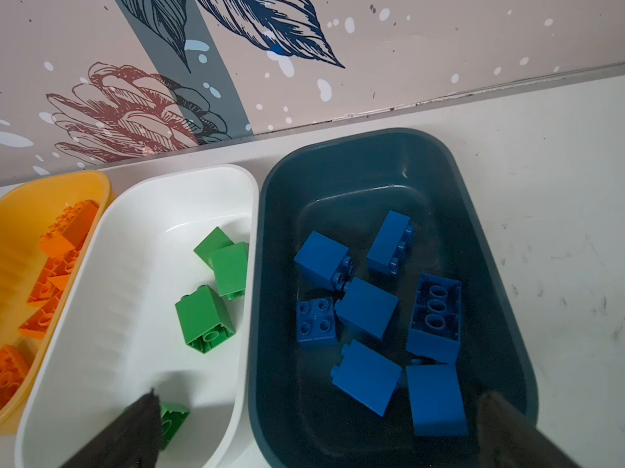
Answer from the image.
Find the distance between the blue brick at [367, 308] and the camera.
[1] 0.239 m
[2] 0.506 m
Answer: [1]
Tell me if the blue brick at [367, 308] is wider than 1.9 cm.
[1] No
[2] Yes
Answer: [2]
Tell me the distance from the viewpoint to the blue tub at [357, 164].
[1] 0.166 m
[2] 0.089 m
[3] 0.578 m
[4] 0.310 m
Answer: [4]
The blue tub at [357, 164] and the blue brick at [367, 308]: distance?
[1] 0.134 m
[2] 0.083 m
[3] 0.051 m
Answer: [1]
